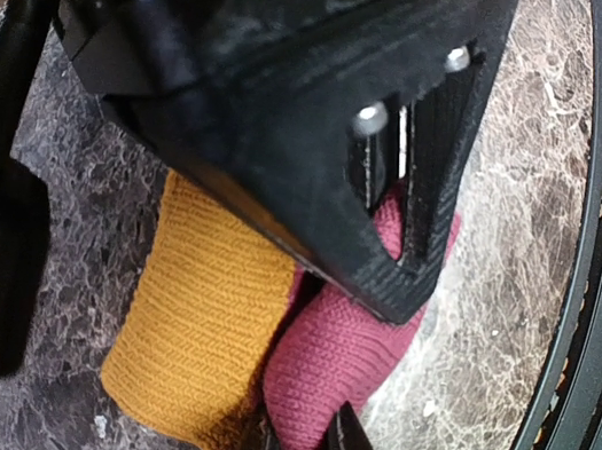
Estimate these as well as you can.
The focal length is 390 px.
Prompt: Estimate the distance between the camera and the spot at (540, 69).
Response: Its depth is about 13.8cm.

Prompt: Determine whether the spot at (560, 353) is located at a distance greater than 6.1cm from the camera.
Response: Yep.

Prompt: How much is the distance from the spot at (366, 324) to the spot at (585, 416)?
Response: Best guess: 12.3cm.

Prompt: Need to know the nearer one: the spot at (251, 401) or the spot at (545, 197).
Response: The nearer one is the spot at (251, 401).

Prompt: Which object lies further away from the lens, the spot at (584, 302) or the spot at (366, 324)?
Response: The spot at (584, 302) is farther.

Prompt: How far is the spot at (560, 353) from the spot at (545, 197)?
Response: Around 6.0cm.

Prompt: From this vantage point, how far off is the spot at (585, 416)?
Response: Estimated at 12.1cm.

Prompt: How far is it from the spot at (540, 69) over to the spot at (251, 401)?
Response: Approximately 16.6cm.

